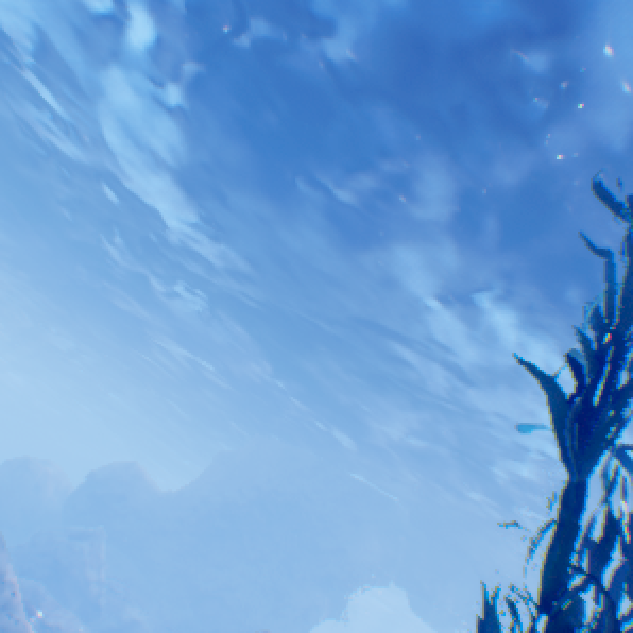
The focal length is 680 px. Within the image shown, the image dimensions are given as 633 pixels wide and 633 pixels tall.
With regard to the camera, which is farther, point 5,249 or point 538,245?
point 5,249

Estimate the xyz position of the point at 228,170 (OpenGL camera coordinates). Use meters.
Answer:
(-2.08, 3.32, -15.48)

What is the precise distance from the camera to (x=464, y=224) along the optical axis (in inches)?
525

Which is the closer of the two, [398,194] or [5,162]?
[398,194]

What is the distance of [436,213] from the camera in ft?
44.1

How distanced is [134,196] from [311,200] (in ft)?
20.4

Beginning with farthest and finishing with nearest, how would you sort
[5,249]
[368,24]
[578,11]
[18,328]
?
[18,328] → [5,249] → [368,24] → [578,11]

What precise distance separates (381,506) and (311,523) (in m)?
3.27

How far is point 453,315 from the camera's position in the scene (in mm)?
16164

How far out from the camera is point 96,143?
56.4 ft

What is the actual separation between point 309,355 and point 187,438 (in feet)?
74.7

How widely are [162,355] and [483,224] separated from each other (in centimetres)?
2007

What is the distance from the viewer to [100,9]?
42.3 feet

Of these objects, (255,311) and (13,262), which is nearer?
(255,311)

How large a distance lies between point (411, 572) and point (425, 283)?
1939 cm

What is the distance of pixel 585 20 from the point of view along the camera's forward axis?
9.04 meters

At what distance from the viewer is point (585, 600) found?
29870 mm

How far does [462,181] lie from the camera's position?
12412 mm

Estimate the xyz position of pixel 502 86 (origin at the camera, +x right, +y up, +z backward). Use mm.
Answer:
(2670, 3379, -10391)

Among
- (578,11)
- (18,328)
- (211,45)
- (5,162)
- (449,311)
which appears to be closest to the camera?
(578,11)

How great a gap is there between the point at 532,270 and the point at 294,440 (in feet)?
64.0

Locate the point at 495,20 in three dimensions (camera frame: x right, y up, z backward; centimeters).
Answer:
(237, 400, -956)

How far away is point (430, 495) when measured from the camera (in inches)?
1113
